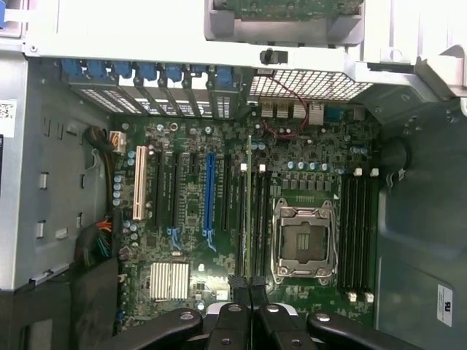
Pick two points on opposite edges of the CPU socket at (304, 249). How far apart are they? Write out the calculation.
True size ≈ 8.3 cm
Edge pixels: (304, 208), (304, 277)
Size in the image = 277 - 208 = 69 px
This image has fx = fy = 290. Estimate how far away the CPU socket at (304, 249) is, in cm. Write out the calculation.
Distance from the camera = focal length * true size / size in the image = 290 * 8.3 / 69 = 34.9 cm
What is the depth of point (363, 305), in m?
0.352
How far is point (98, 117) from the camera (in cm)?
31.5
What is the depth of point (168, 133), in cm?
35.1
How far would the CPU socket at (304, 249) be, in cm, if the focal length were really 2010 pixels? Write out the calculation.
Distance from the camera = focal length * true size / size in the image = 2010 * 8.3 / 69 = 241.8 cm
